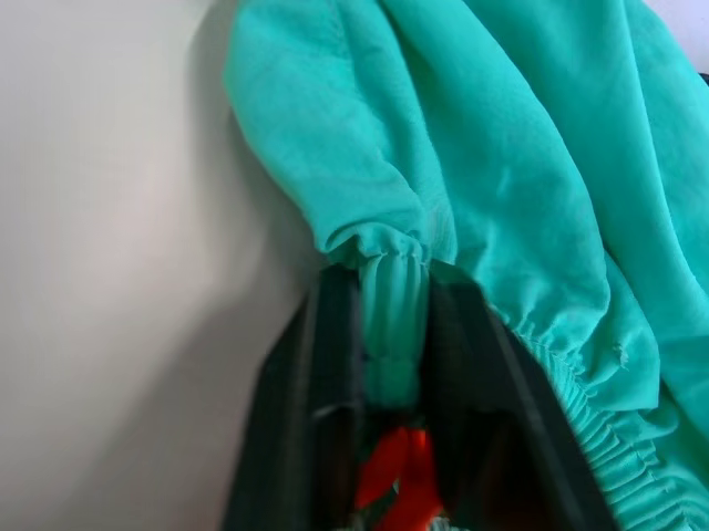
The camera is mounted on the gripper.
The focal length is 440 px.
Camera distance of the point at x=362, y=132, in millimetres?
87 mm

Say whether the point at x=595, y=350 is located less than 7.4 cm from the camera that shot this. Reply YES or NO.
NO

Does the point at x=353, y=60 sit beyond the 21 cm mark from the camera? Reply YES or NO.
NO

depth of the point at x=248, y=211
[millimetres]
88 mm

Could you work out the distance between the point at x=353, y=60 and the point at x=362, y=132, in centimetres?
1.8 cm

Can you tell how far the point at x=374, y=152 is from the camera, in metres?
0.086 m

